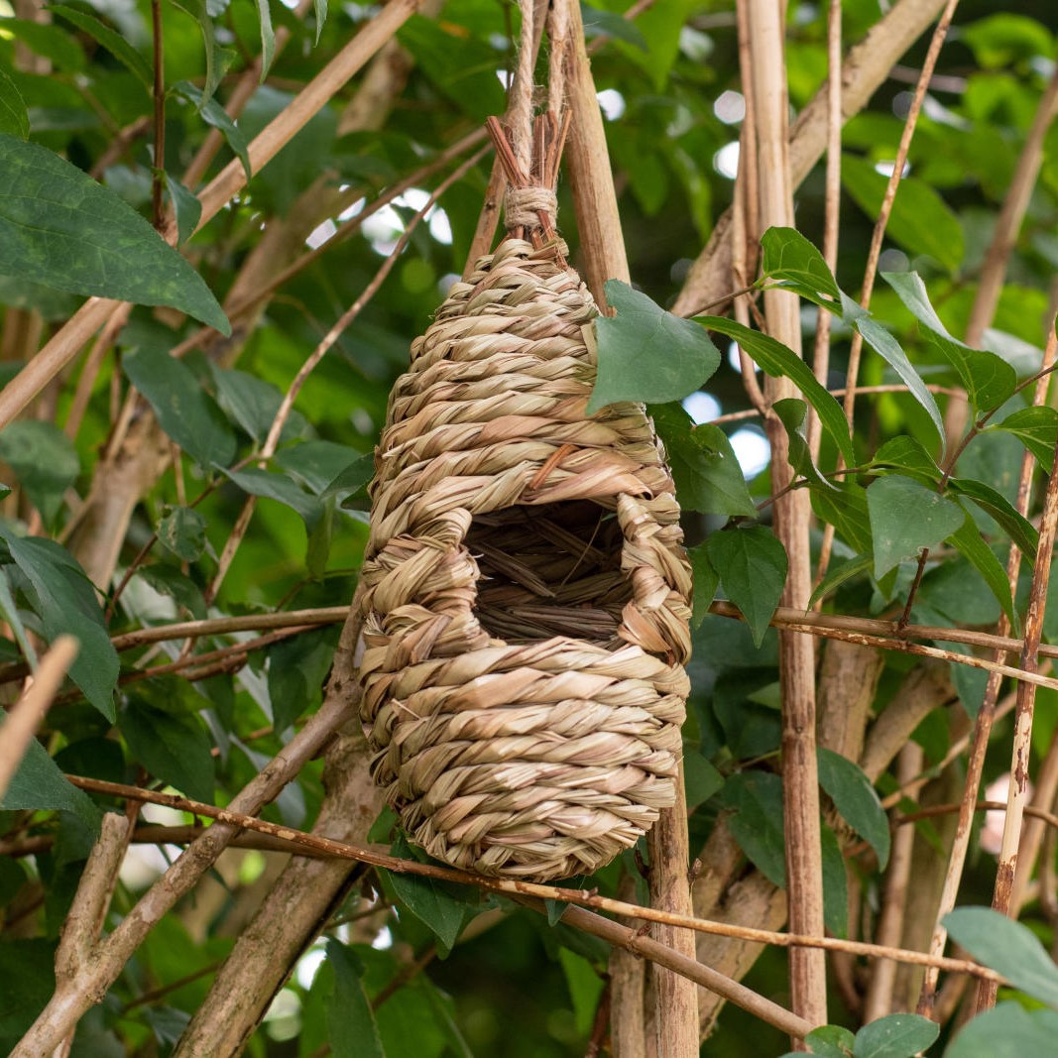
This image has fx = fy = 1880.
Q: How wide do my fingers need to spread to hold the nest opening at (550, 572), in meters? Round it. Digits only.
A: 0.05
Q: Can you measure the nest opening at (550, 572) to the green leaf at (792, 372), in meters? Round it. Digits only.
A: 0.13
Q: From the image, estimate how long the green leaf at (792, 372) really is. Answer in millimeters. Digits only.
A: 65
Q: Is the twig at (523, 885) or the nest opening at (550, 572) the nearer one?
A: twig
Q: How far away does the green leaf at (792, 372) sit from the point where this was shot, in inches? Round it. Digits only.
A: 23
